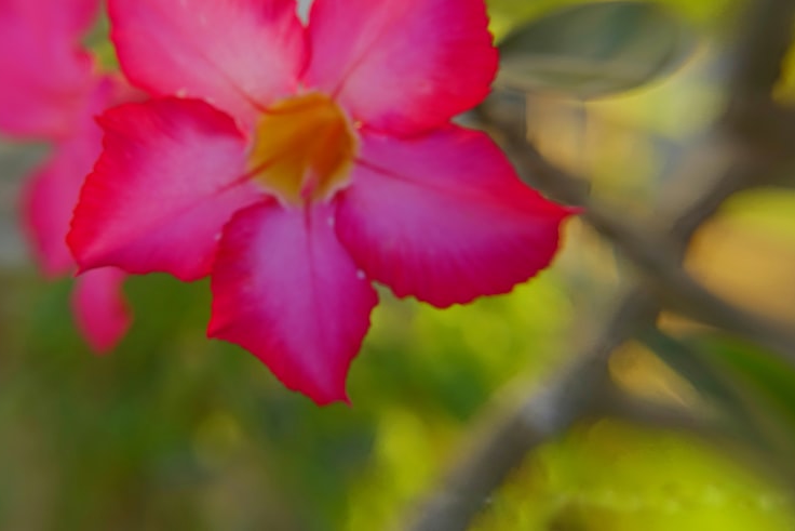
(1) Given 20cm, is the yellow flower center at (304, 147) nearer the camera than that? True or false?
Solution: True
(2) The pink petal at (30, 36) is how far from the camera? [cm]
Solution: 17.7cm
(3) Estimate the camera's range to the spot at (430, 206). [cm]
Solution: 12.4cm
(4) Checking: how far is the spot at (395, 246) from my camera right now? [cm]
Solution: 12.4cm
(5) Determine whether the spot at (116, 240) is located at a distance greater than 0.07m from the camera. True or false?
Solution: True
